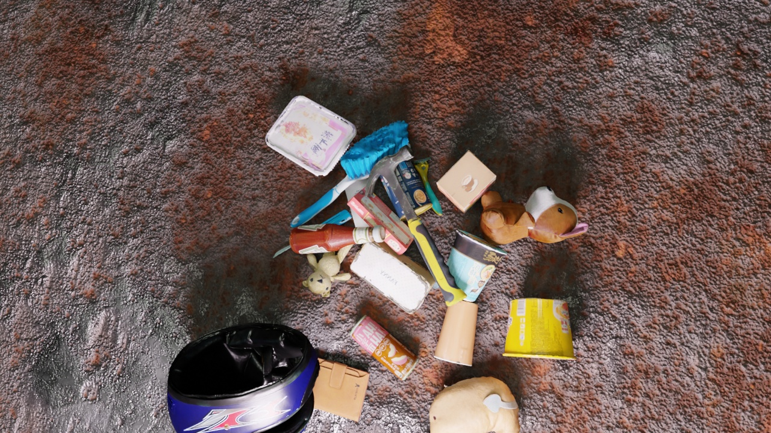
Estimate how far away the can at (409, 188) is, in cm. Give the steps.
Edges: (399, 163), (423, 213)
True size parallel to the image plane ≈ 11.7 cm
Size in pixels = √((423 − 399)² + (213 − 163)²) = 55 px
Focal length ≈ 550 px
Depth = focal length × true size ÷ size in pixels = 550 × 11.7 ÷ 55 = 117.0 cm
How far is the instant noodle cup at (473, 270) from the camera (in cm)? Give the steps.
Edges: (491, 245), (463, 300)
True size parallel to the image plane ≈ 12.4 cm
Size in pixels = √((491 − 463)² + (300 − 245)²) = 62 px
Depth = focal length × true size ÷ size in pixels = 550 × 12.4 ÷ 62 = 110.0 cm
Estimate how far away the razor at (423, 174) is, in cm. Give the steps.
Edges: (423, 158), (437, 214)
True size parallel to the image plane ≈ 12.3 cm
Size in pixels = √((437 − 423)² + (214 − 158)²) = 58 px
Depth = focal length × true size ÷ size in pixels = 550 × 12.3 ÷ 58 = 116.6 cm
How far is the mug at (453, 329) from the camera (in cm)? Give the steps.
Edges: (464, 300), (453, 363)
True size parallel to the image plane ≈ 12.9 cm
Size in pixels = √((464 − 453)² + (363 − 300)²) = 64 px
Depth = focal length × true size ÷ size in pixels = 550 × 12.9 ÷ 64 = 110.9 cm
